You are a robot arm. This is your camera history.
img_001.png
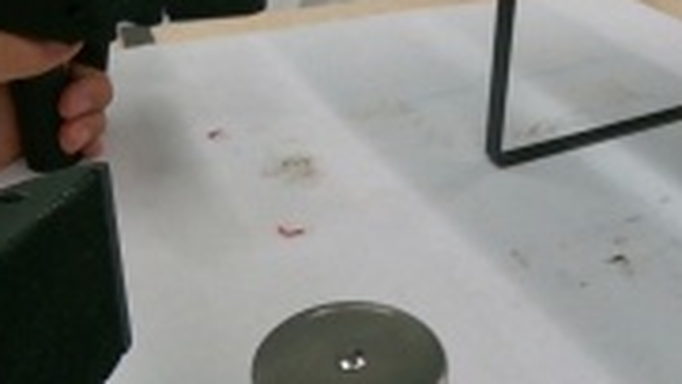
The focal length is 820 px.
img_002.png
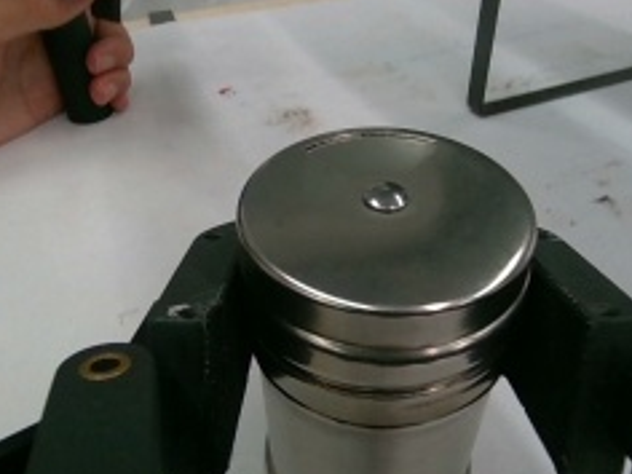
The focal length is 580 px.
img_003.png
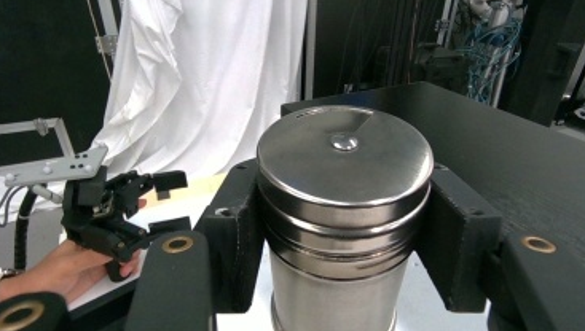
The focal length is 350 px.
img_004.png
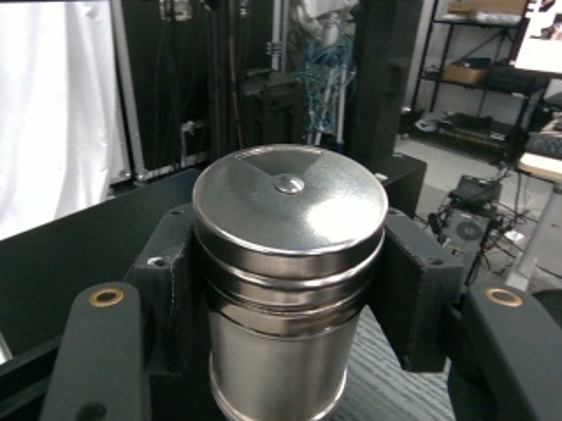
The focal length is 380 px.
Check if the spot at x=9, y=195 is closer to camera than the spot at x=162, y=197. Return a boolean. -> false
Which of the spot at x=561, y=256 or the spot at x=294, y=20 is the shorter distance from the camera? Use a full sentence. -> Comparing the spot at x=561, y=256 and the spot at x=294, y=20, the smaller distance from the camera belongs to the spot at x=561, y=256.
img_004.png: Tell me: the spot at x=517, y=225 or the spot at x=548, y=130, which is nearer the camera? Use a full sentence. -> Of the spot at x=517, y=225 and the spot at x=548, y=130, the camera is closer to the spot at x=548, y=130.
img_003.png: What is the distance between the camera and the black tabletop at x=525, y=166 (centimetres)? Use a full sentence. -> The camera's distance to the black tabletop at x=525, y=166 comes out to 24.7 cm.
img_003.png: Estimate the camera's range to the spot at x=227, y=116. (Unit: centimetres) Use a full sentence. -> The spot at x=227, y=116 lies at roughly 179.5 cm from the camera.
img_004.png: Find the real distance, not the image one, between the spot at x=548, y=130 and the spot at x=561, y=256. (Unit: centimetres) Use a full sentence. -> The vector from the spot at x=548, y=130 to the spot at x=561, y=256 has a length of 76.5 cm.
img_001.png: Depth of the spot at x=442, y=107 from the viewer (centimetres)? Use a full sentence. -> The range from the camera to the spot at x=442, y=107 is 45.0 cm.
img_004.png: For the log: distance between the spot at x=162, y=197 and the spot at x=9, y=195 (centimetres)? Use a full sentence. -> A straight line from the spot at x=162, y=197 to the spot at x=9, y=195 would be 154.7 cm long.
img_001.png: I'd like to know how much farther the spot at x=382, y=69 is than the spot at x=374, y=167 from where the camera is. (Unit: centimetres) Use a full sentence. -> Relative to the spot at x=374, y=167, the spot at x=382, y=69 is further back by 9.9 cm.
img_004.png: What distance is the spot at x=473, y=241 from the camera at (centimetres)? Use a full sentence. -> The camera is separated from the spot at x=473, y=241 by 148.2 cm.
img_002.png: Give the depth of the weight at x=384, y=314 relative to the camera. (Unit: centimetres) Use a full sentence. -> The depth of the weight at x=384, y=314 is 6.2 cm.
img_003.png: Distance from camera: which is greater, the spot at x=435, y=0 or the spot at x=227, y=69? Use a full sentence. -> Between the spot at x=227, y=69 and the spot at x=435, y=0, the one that lies farther from the camera is the spot at x=435, y=0.
